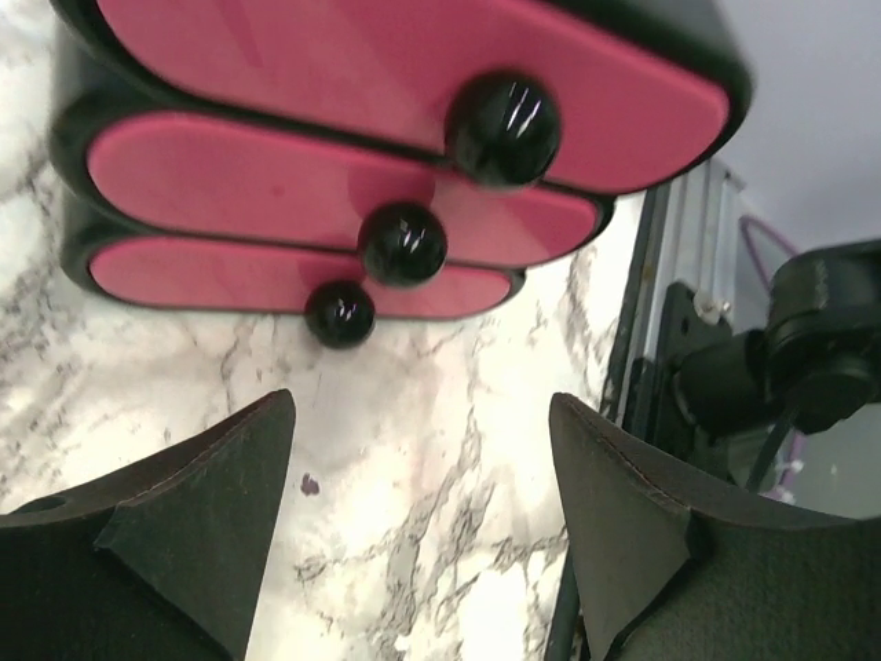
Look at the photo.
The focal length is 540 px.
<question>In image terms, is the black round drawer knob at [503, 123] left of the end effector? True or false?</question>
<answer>false</answer>
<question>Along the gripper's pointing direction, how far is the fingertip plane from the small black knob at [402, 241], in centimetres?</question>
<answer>around 5.3 centimetres</answer>
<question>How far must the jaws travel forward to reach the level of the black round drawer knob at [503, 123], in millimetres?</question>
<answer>around 40 millimetres</answer>
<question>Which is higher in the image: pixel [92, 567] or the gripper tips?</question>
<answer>the gripper tips</answer>
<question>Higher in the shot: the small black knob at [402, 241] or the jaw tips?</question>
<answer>the small black knob at [402, 241]</answer>
